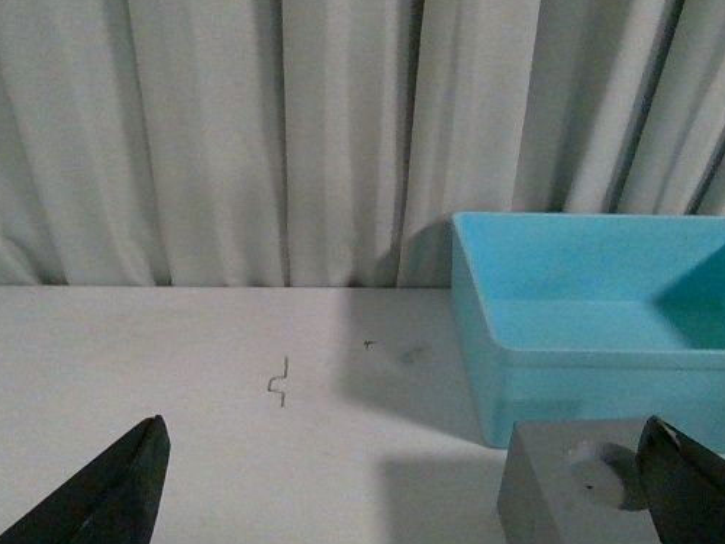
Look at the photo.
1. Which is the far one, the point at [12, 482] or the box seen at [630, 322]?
box seen at [630, 322]
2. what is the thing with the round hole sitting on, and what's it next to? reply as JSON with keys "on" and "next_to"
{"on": "white tabletop", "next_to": "blue open bin"}
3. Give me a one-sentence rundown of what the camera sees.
A gripper's two dark fingers are over a white tabletop with an open blue bin and a grey block with a round hole at the right, in front of a pale curtain.
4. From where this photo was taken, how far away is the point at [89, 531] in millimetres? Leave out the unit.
71
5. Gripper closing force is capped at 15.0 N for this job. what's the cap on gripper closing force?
15.0 N
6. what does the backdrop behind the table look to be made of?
pleated fabric
